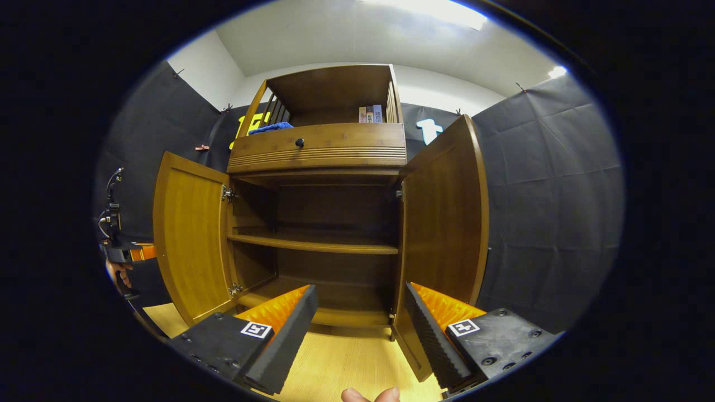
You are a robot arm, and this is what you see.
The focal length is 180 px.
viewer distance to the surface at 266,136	479 millimetres.
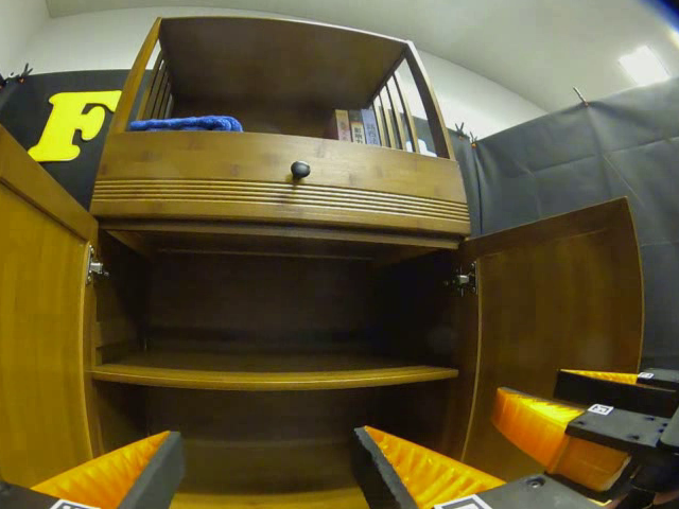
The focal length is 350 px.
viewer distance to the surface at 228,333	716 millimetres.
